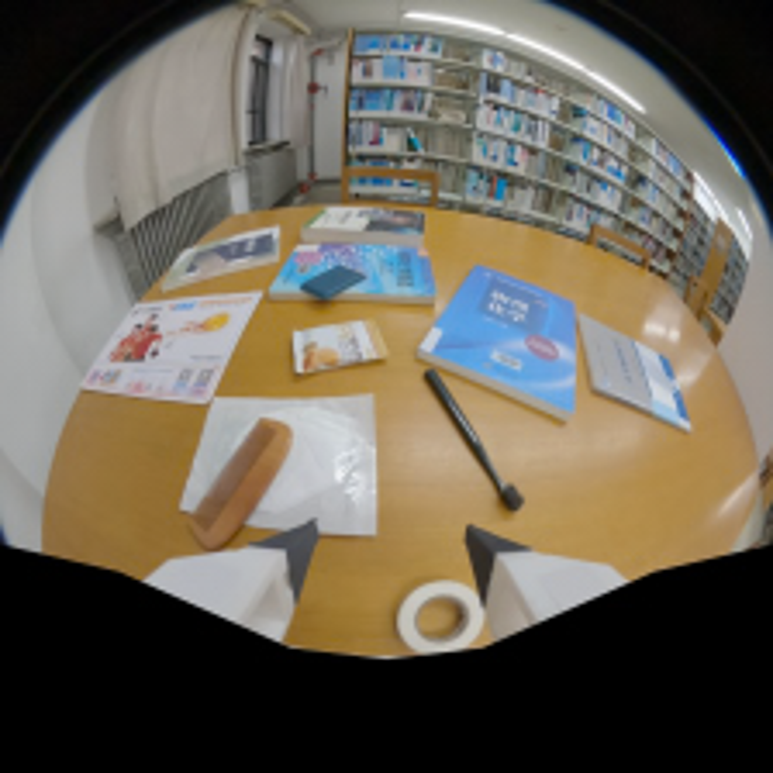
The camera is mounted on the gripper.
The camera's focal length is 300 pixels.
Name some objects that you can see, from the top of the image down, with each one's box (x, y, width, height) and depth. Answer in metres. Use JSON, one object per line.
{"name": "wooden chair", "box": [342, 166, 96, 41], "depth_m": 0.927}
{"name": "blue book", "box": [269, 242, 166, 62], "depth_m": 0.453}
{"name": "blue book", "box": [418, 266, 158, 155], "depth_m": 0.379}
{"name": "white printed flyer", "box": [83, 293, 179, 111], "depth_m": 0.346}
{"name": "black toothbrush", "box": [424, 369, 101, 142], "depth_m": 0.231}
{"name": "clear plastic bag", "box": [179, 397, 197, 138], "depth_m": 0.252}
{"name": "brown wooden comb", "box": [190, 418, 103, 131], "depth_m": 0.235}
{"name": "white tape roll", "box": [397, 580, 86, 72], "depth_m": 0.183}

